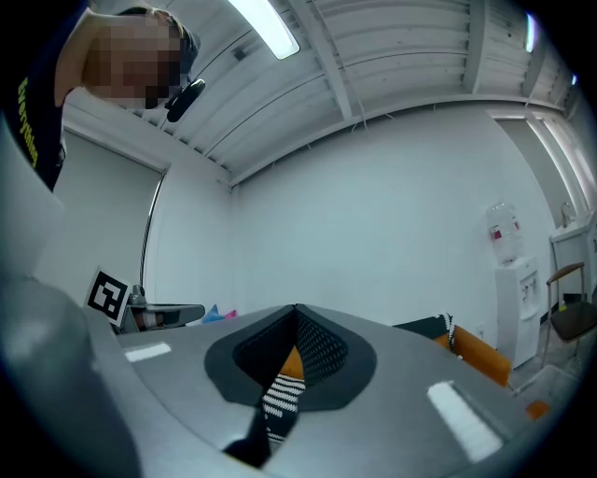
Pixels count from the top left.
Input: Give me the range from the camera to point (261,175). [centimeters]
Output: 191.5 cm
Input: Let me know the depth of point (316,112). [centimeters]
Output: 130.3 cm
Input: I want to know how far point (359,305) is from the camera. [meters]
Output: 1.046 m
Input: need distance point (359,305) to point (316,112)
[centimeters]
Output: 204.5 cm
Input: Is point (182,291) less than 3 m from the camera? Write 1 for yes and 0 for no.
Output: 1
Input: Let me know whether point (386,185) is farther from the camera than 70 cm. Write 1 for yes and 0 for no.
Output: 1
